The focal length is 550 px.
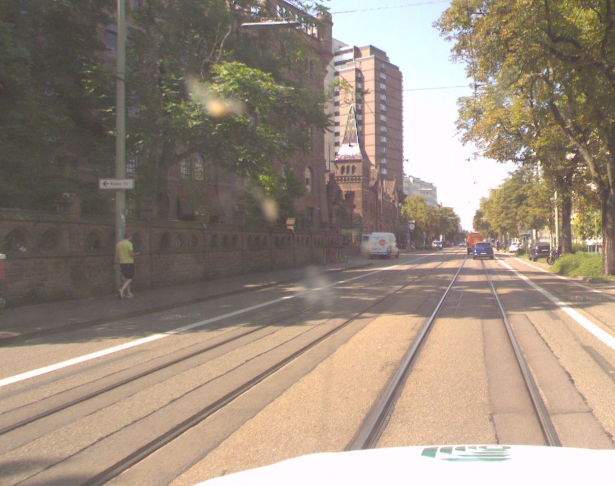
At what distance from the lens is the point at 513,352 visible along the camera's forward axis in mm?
6959

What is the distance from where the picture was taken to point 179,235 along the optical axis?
855 inches

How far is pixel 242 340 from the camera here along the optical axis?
9168 millimetres

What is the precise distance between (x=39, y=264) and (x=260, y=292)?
251 inches

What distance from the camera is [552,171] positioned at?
95.7 ft

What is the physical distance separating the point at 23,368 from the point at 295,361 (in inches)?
138

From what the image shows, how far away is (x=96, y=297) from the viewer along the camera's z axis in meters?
17.0

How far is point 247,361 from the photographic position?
293 inches

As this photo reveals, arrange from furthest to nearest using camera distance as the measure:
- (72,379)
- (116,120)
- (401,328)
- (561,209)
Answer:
(561,209), (116,120), (401,328), (72,379)

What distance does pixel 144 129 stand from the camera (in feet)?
76.9

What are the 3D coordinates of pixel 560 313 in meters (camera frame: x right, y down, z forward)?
(5.24, 1.46, 10.54)

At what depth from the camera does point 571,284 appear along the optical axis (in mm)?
17621

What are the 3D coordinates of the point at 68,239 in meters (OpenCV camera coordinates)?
(-5.78, -0.09, 16.41)

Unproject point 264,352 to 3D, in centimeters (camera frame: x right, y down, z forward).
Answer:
(-48, 149, 801)

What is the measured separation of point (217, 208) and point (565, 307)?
3586 centimetres

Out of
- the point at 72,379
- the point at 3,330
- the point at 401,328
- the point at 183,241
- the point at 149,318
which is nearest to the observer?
the point at 72,379

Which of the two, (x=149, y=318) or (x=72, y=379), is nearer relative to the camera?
(x=72, y=379)

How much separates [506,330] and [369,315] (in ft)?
10.9

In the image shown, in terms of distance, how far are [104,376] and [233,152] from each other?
19.0m

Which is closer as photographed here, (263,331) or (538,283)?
(263,331)

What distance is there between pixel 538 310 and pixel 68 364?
8.31 m

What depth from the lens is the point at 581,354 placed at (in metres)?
6.54

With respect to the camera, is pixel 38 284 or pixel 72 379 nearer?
pixel 72 379
